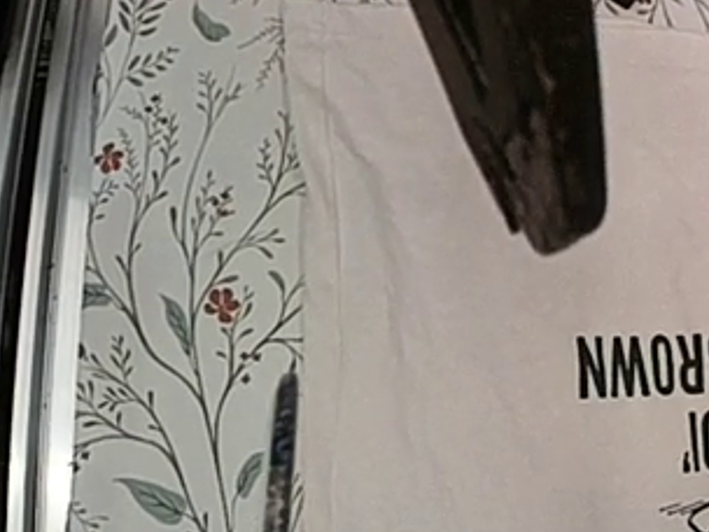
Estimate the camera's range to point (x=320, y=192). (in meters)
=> 0.380 metres
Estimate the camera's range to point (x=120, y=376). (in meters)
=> 0.344 metres
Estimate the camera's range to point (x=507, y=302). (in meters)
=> 0.377 metres
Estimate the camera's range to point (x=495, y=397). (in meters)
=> 0.363 metres
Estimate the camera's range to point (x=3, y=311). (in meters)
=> 0.346 metres
